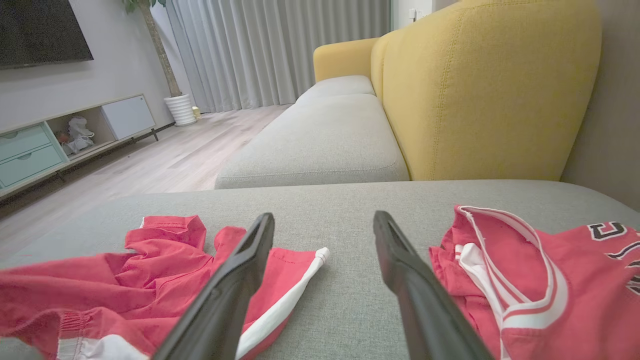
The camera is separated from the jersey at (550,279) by eight inches.
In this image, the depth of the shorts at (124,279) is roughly eleven inches.
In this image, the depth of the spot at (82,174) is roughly eighty inches.
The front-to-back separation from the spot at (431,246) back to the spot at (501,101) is six inches.
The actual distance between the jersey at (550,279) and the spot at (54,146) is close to one hundred four inches.
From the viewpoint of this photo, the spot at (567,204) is fourteen inches away.
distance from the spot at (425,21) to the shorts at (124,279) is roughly thirty-three inches
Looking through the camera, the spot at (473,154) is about twenty inches away.
